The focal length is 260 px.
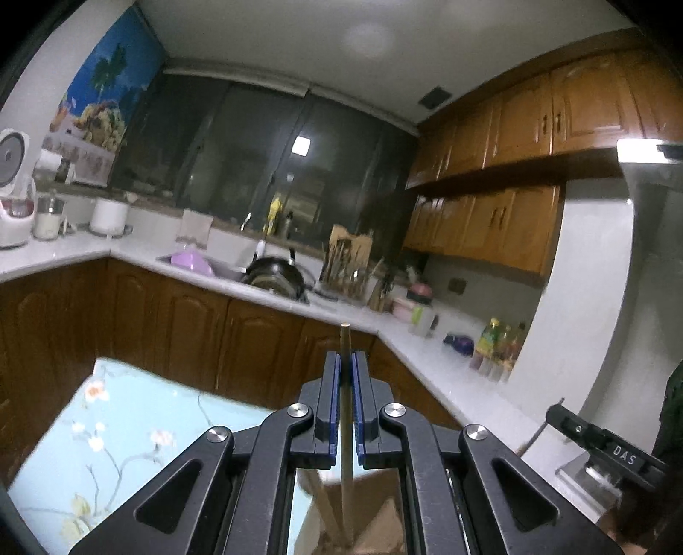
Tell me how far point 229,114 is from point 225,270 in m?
1.148

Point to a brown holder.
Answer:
(376,530)

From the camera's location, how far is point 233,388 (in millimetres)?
1015

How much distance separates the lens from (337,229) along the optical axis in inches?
69.79

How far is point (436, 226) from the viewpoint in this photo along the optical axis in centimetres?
162.8

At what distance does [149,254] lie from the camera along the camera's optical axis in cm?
111.8

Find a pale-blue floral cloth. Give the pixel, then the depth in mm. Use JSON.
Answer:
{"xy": [128, 431], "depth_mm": 231}

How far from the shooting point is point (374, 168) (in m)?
1.892

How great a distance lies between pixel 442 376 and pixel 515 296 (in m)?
0.655

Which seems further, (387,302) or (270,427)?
(387,302)

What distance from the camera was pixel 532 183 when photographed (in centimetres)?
88.2

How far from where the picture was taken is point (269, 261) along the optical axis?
4.340ft

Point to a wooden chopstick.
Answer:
(346,410)

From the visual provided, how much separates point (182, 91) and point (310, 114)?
1.021m

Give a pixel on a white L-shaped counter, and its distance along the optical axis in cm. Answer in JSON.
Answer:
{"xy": [431, 367], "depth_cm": 90.8}

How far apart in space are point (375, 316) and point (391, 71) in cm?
155.8

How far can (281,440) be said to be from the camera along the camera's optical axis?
6.2cm

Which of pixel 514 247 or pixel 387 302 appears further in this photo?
pixel 387 302

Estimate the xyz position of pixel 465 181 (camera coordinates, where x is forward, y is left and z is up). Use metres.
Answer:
(1.343, -0.704, 0.615)

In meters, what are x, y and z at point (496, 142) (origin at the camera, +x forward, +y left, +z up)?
(1.020, -0.758, 0.720)
